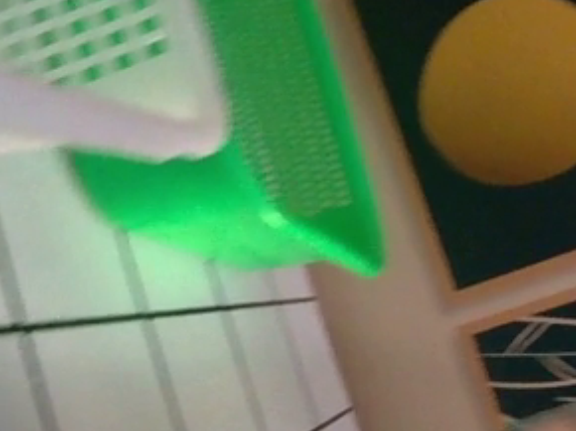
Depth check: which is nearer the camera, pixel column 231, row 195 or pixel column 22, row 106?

Pixel column 22, row 106

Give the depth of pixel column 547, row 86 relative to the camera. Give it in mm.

709 millimetres

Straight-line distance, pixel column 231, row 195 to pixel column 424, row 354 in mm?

422 millimetres

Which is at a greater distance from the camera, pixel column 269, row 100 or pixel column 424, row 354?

Pixel column 424, row 354

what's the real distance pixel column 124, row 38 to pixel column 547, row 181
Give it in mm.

485 millimetres

